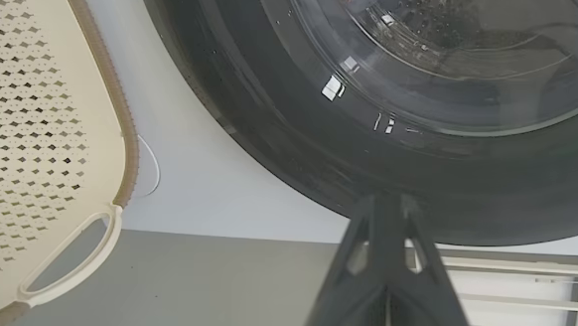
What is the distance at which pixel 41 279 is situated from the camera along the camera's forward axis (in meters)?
0.579

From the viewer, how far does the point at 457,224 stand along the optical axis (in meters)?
0.376

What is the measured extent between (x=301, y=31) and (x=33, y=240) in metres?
0.279

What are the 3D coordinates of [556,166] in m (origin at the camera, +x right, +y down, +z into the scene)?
(0.198, 0.005, 0.328)

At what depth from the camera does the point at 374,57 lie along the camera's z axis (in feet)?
1.248

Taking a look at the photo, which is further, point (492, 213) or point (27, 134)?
point (27, 134)

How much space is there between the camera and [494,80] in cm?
34.7

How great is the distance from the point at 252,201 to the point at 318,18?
20.6 centimetres

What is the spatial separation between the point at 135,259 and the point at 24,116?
0.834ft

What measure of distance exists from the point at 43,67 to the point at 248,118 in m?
0.198

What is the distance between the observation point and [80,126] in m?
0.480

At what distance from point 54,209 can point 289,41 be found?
26.1 cm

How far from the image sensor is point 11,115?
491 millimetres

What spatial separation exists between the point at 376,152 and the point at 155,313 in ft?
1.526

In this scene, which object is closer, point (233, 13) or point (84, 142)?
point (233, 13)

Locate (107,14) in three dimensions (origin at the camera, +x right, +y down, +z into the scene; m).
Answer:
(-0.146, -0.123, 0.429)

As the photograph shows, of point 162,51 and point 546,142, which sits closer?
point 546,142

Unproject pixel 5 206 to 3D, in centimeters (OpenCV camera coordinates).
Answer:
(-24.4, 3.7, 48.8)

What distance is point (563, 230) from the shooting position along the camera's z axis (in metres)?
0.344

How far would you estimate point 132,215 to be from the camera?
1.914 feet

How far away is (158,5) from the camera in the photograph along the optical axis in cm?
35.8
